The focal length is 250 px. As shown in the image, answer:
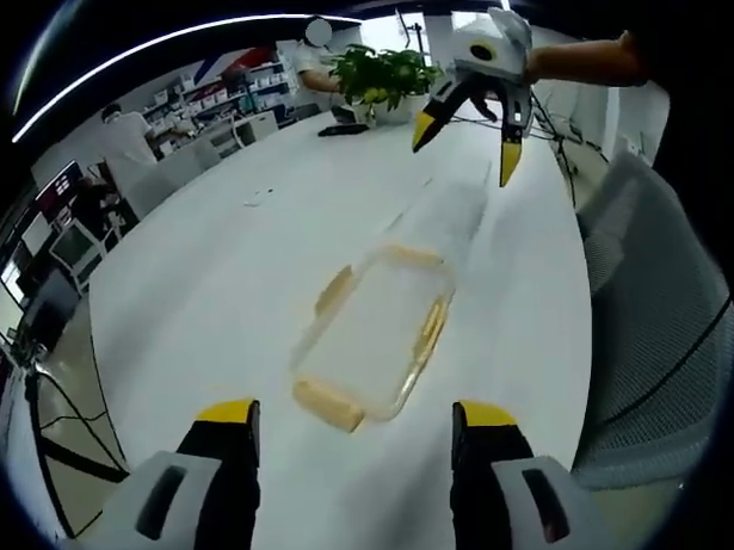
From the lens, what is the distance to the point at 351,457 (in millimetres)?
154

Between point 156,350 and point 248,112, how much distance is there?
4608mm

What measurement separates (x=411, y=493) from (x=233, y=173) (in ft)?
2.79

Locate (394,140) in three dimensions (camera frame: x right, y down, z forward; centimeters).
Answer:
(7.9, -37.6, 63.1)

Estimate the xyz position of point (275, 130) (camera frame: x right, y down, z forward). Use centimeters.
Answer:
(-121.7, -197.5, 286.1)

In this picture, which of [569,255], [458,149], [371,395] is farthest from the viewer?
[458,149]

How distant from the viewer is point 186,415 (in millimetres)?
180

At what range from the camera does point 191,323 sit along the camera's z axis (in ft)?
0.87

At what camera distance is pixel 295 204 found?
427 millimetres

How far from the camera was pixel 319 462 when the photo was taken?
0.15 metres

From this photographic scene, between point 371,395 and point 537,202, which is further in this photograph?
point 537,202

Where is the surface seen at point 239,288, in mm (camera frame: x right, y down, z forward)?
(-164, 16, 297)

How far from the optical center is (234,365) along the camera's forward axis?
0.22 metres

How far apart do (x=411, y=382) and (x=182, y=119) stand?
5.72 meters

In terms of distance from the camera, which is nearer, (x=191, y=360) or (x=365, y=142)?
(x=191, y=360)

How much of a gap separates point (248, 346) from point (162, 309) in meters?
0.20

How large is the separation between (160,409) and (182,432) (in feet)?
0.16

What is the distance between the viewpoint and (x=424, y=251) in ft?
0.98

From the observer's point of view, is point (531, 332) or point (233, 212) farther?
point (233, 212)

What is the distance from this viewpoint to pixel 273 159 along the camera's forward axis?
2.210 feet

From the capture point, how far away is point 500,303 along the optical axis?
233 millimetres

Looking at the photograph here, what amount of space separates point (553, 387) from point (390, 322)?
170 millimetres

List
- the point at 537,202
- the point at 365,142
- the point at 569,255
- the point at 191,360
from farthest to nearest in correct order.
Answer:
the point at 365,142 > the point at 537,202 > the point at 569,255 > the point at 191,360
